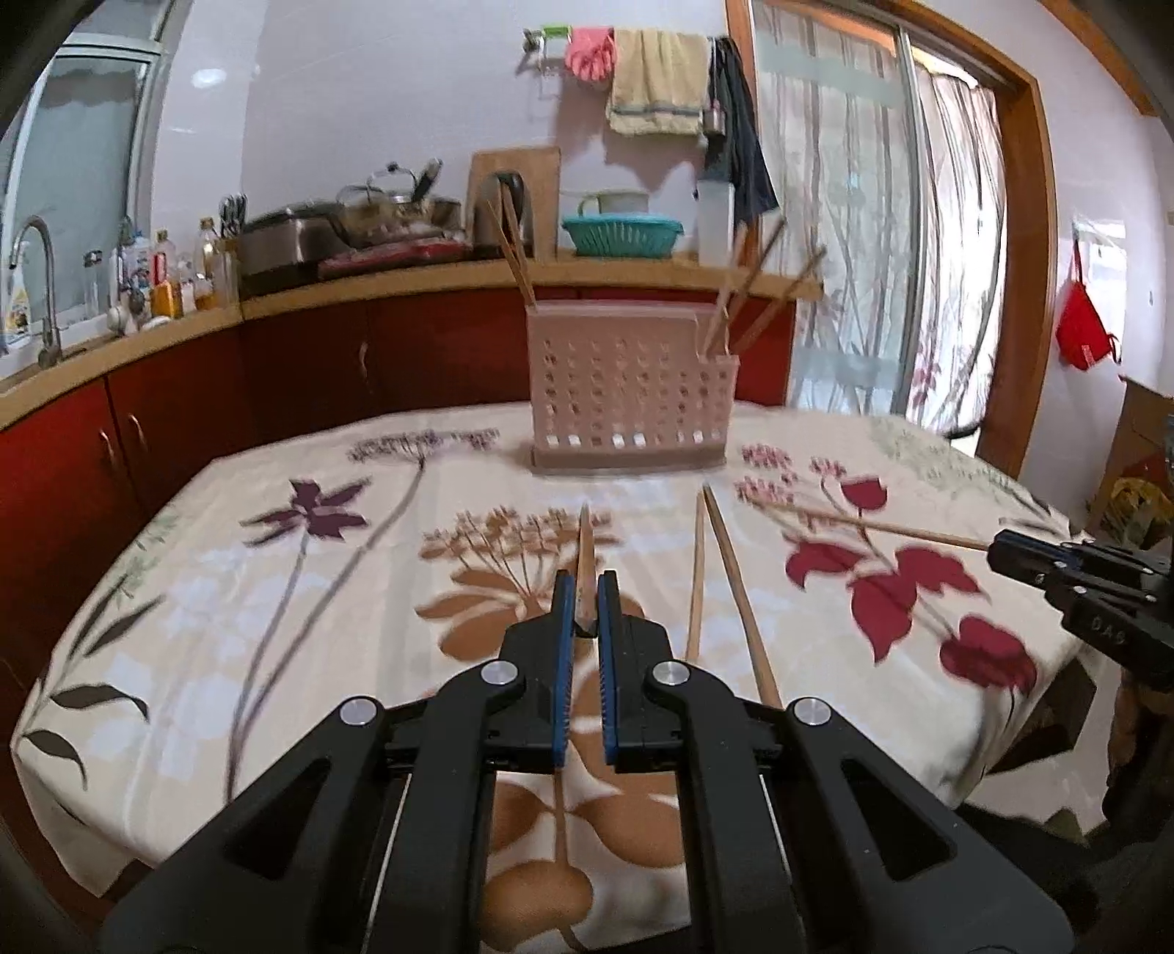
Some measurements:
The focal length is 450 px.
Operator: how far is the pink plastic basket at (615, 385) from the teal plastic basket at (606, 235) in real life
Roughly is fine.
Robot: ~717 mm.
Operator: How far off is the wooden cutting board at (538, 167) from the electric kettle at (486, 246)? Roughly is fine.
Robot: ~351 mm.
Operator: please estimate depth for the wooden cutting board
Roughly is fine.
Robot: ~1030 mm.
